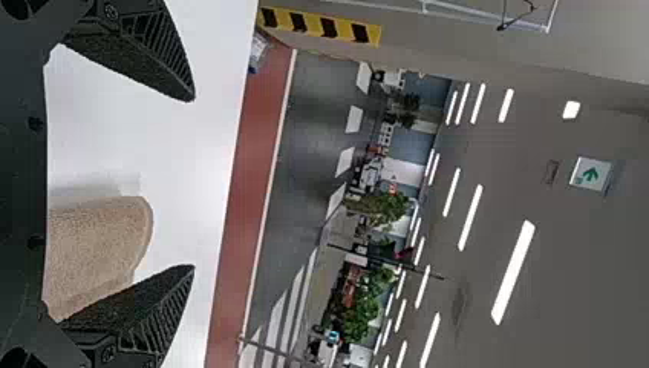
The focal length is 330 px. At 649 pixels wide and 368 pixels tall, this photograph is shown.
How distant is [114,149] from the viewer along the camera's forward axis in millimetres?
307

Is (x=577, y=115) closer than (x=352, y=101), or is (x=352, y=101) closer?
(x=577, y=115)

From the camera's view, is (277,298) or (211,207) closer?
(211,207)

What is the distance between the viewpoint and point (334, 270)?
1027.7 centimetres

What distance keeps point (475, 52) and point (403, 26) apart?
41.3cm

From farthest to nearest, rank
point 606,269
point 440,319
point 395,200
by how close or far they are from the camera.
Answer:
point 395,200
point 440,319
point 606,269

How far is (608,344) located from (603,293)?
33.9 centimetres

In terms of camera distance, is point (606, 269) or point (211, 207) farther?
point (606, 269)

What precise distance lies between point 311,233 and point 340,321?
552.0 centimetres

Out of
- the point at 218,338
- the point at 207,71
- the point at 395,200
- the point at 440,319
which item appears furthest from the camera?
the point at 395,200

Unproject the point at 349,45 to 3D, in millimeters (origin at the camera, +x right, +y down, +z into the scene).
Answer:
(163, -893, 2151)

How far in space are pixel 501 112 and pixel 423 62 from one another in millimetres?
4584

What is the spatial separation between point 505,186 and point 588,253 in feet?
7.688

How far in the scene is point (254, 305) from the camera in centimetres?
377.8

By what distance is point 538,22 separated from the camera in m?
1.663

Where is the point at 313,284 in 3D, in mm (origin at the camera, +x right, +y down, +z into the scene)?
(-249, 2169, 7073)

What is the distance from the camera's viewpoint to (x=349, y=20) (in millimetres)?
1879

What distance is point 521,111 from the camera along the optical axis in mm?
5012

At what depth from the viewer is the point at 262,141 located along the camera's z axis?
2872 millimetres

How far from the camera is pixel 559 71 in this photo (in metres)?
1.707

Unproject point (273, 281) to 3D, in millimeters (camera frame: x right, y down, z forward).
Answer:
(-653, 1252, 4206)

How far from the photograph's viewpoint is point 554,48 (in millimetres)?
1670

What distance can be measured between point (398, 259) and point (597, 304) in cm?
430.6
